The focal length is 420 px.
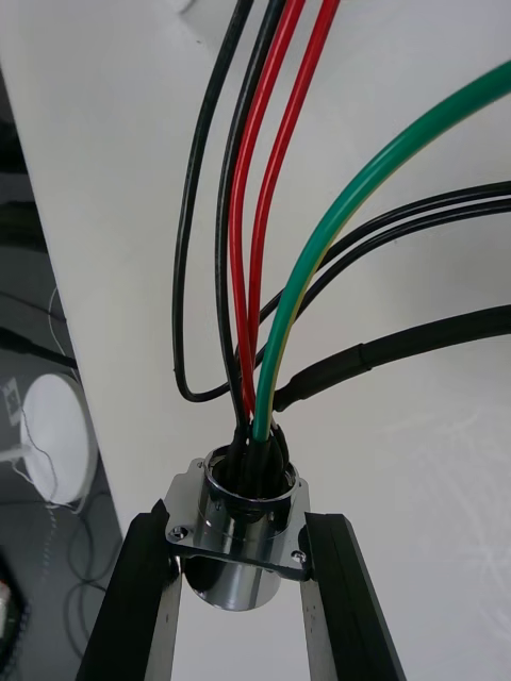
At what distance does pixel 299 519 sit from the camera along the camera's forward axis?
0.105 meters

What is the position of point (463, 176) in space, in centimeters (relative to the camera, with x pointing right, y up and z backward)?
(10.2, 7.9, -20.0)

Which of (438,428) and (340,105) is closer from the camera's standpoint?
(438,428)

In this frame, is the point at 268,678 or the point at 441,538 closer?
the point at 441,538

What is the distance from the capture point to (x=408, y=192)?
0.707 feet

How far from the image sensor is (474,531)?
19.5 centimetres

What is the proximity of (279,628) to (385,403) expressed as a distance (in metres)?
0.161

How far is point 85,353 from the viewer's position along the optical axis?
38.9 centimetres

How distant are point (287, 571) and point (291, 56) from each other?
28.5 cm

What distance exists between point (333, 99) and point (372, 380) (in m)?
0.164

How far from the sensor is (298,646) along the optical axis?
0.819 ft

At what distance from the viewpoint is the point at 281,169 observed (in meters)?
0.262

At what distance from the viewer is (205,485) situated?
107 millimetres

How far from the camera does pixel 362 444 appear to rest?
8.99 inches

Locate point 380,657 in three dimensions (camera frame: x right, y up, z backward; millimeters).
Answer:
(21, -53, -68)

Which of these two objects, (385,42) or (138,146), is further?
(138,146)

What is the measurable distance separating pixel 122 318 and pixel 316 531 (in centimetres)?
29.6

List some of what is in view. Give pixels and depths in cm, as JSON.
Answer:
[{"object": "round metal socket", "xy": [240, 532], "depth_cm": 9.7}]
